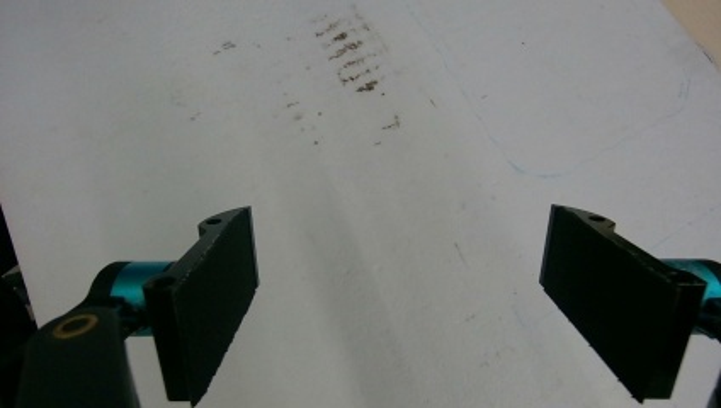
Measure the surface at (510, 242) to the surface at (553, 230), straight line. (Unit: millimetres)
151
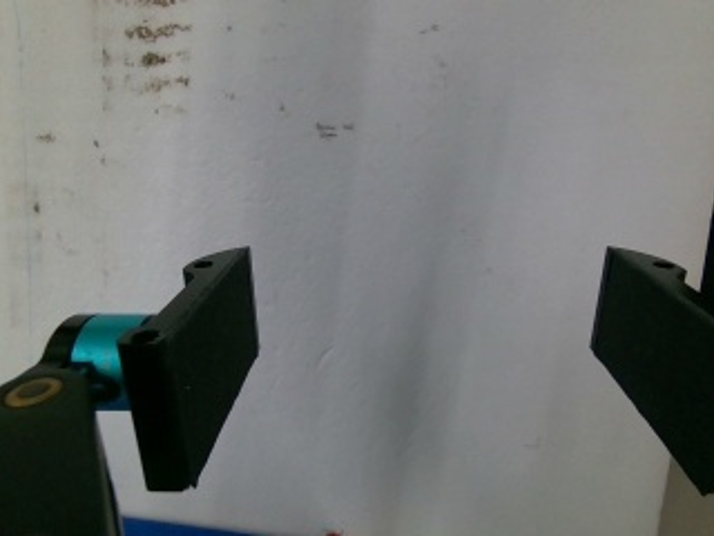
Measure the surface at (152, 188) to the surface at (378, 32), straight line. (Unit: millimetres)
119
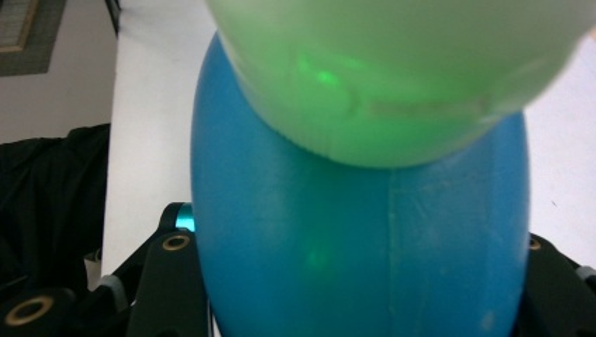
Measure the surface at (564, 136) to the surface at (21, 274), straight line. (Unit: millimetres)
577
